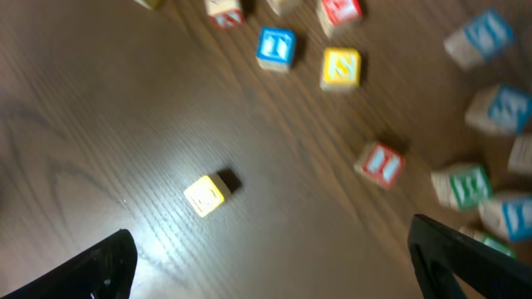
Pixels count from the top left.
> In an image editor, if I drag the yellow-topped cube at pixel <342, 61> horizontally until it overlaps the gripper, which direction, right or left, do I drag?
left
> To slide the yellow cube at pixel <208, 192> away from the yellow-topped cube at pixel <342, 61>, which way do I push it, right or left, from the camera's view?
left
